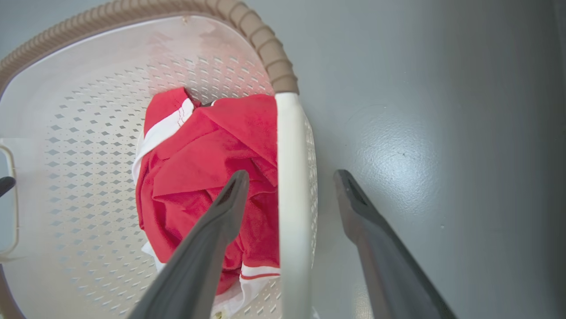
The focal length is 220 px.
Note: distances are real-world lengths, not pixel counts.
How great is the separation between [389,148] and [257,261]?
152 millimetres

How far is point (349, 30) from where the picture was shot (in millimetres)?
203

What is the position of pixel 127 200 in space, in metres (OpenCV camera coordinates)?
(-0.178, 0.047, 0.245)

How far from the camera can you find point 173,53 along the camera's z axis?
15.6 centimetres

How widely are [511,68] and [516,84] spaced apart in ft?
0.045

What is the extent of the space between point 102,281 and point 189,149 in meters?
0.182

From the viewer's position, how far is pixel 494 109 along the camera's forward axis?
166 millimetres

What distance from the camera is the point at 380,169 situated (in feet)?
0.645

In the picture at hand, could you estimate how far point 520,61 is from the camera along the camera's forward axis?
0.524 feet

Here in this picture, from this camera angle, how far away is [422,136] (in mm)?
186

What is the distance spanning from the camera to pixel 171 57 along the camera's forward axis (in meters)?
0.160

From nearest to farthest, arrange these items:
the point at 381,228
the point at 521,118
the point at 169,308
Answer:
the point at 169,308
the point at 381,228
the point at 521,118

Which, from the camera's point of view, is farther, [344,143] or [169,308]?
[344,143]

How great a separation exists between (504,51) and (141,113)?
1.097 ft

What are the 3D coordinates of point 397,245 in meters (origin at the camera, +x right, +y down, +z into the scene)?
(0.037, 0.027, 0.068)

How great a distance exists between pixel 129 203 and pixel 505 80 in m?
0.380

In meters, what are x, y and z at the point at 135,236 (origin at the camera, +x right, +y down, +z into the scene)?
(-0.168, 0.088, 0.244)

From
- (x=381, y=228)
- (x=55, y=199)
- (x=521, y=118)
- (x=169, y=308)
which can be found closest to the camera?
(x=169, y=308)

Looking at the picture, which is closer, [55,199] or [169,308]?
[169,308]

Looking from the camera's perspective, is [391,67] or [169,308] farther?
[391,67]

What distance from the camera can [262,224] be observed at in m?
0.185

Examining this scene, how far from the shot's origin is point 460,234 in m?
0.177

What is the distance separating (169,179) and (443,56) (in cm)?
24.6
